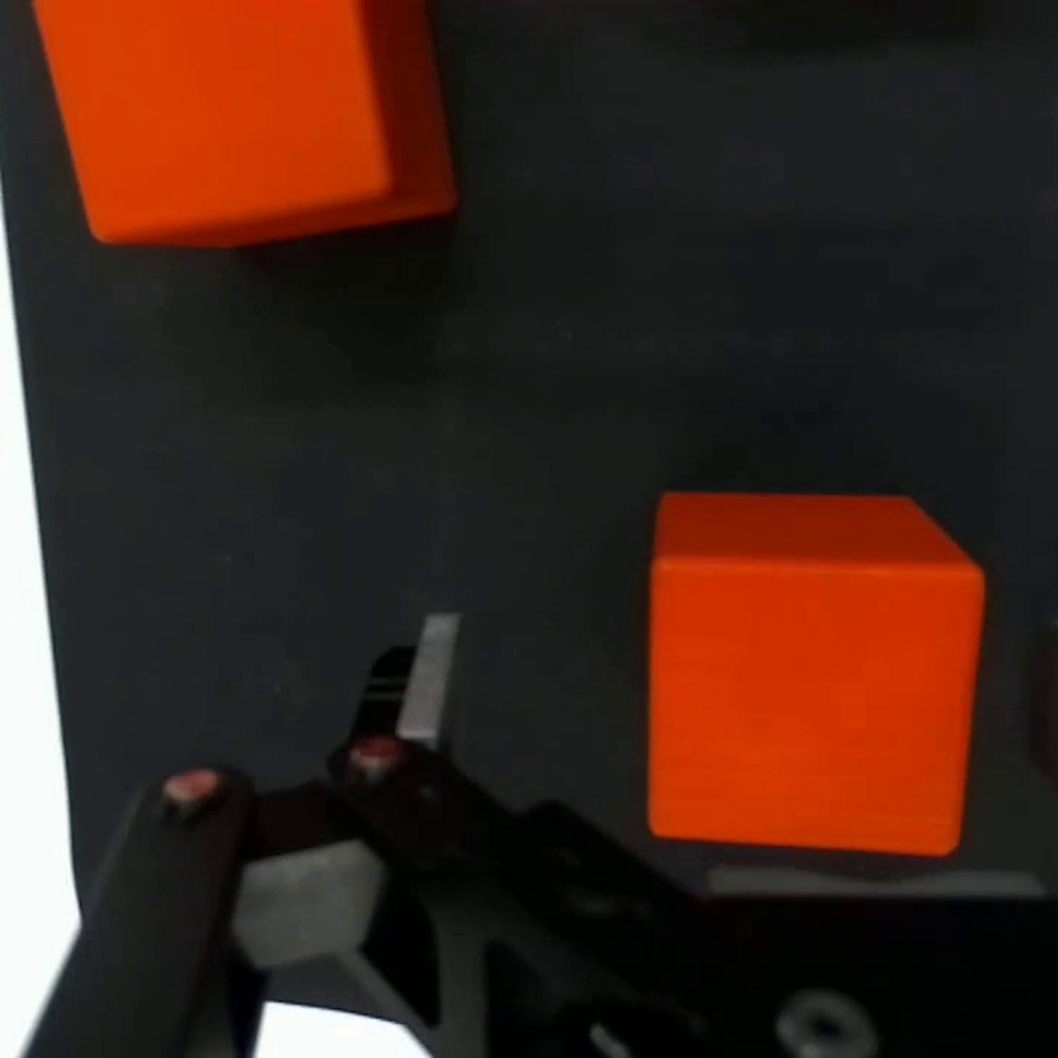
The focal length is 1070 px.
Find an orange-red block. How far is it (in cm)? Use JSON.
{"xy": [817, 589], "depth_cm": 16.2}
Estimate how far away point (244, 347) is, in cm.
23.3
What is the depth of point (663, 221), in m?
0.21
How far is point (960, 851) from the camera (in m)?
0.25
